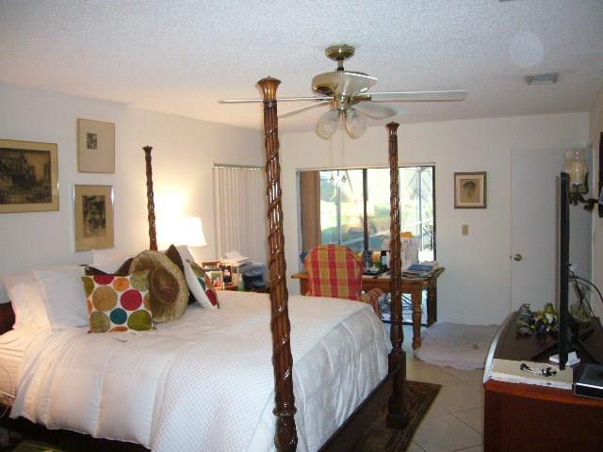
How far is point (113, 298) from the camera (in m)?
2.797
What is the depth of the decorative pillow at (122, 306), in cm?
286.0
